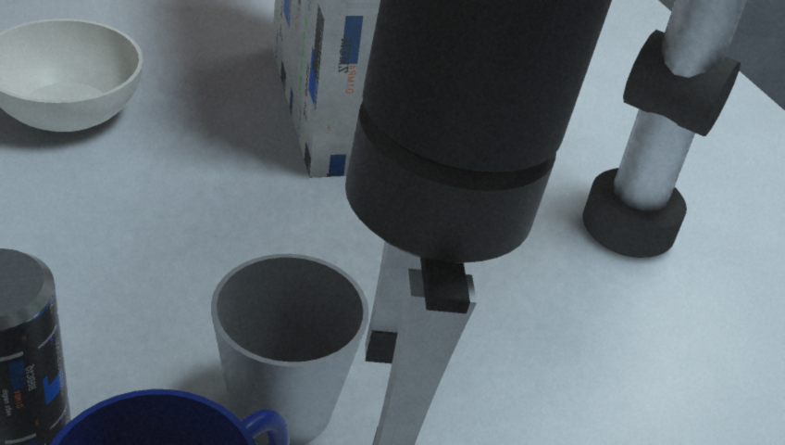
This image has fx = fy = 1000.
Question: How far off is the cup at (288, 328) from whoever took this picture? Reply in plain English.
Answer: The camera sees the cup at (288, 328) at a depth of 0.584m.

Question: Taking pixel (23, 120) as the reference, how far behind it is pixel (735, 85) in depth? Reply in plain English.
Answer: Depth-wise, pixel (735, 85) exceeds pixel (23, 120) by 0.216m.

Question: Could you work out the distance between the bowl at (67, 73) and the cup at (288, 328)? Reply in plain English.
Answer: distance from the bowl at (67, 73) to the cup at (288, 328) is roughly 0.340m

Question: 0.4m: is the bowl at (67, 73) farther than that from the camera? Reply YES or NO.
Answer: YES

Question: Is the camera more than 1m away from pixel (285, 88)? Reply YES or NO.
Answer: NO

